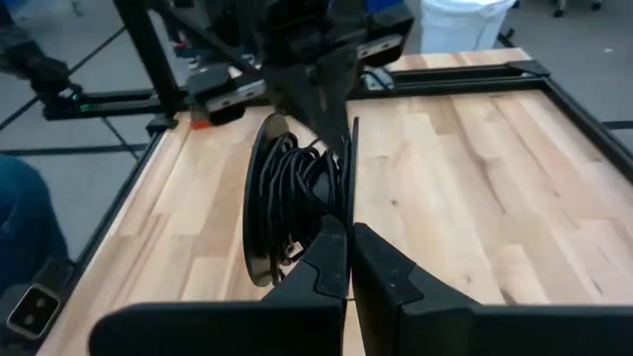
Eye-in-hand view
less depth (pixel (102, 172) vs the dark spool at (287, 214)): The dark spool at (287, 214).
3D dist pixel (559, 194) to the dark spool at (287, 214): 45.2 centimetres.
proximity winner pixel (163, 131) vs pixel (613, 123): Pixel (163, 131).
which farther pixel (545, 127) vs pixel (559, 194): Pixel (545, 127).
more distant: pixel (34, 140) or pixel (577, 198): Pixel (34, 140).
